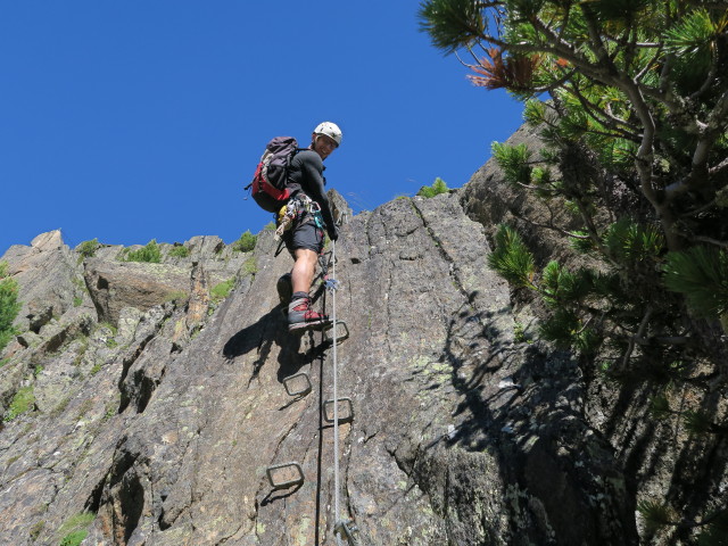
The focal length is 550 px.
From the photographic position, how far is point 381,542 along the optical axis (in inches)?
174

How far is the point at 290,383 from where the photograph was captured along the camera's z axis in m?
7.04

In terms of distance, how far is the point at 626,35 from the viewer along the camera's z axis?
2.89 meters

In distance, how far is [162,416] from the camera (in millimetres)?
7086

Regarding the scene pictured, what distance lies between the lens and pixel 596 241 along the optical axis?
3.97 m

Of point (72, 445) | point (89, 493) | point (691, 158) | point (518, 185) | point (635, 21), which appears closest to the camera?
point (635, 21)

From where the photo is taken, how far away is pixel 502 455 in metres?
4.37

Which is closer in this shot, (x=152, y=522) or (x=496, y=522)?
(x=496, y=522)

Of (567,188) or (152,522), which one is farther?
(152,522)

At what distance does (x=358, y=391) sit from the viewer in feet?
20.5

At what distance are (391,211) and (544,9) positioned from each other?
8.02 m

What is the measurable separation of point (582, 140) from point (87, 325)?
18.0 m

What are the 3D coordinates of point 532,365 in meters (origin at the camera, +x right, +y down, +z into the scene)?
(1.66, 0.91, 5.37)

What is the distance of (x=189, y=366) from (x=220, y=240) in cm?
2831

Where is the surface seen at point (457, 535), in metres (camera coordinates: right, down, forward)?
(0.72, 2.01, 4.18)

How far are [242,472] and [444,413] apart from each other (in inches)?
90.5

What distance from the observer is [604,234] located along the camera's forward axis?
4355 millimetres

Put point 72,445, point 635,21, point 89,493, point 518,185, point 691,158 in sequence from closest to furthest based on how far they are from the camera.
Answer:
point 635,21
point 691,158
point 518,185
point 89,493
point 72,445

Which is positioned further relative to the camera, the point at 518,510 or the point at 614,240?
the point at 518,510

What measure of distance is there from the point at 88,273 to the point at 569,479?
65.9 ft

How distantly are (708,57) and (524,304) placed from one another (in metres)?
3.94

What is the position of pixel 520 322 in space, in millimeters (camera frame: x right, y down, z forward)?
(1785, 565, 6230)

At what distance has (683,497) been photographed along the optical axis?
12.8 ft
